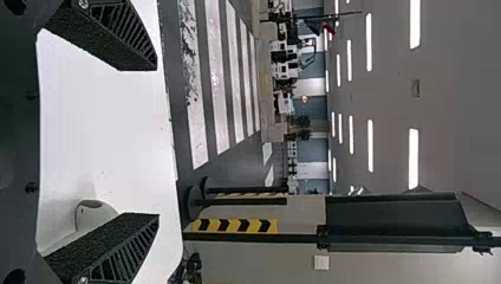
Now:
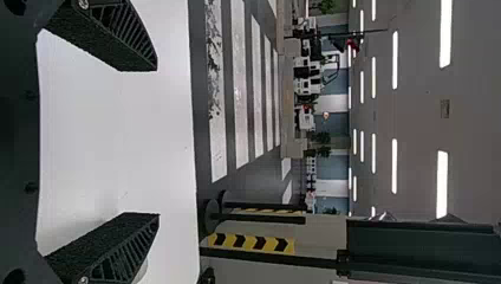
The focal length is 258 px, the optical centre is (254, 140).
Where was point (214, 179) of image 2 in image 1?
[195, 166]
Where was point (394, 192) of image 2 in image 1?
[370, 171]
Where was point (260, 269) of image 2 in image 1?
[245, 250]
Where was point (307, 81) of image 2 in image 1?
[285, 65]
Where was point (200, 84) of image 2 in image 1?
[175, 70]
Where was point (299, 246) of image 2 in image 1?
[281, 225]
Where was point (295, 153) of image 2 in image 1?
[276, 137]
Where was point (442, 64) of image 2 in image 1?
[412, 45]
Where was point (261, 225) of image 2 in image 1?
[244, 208]
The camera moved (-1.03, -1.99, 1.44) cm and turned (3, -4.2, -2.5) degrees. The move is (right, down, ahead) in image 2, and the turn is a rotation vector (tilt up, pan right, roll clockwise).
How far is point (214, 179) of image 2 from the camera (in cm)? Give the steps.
Same point in image 1: (195, 166)
Lens distortion: small
Corrected for the turn = (195, 166) rotated by (-3, 4.2, 2.5) degrees = (213, 177)
Disparity in y = 177 - 179 = -2 px, too small to triangulate
Estimated depth ≈ 255.5 cm
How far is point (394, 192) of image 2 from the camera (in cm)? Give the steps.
Same point in image 1: (370, 171)
Lens distortion: small
Corrected for the turn = (370, 171) rotated by (-3, 4.2, 2.5) degrees = (393, 192)
Disparity in x = 393 - 394 = -1 px, too small to triangulate
Estimated depth ≈ 593.3 cm
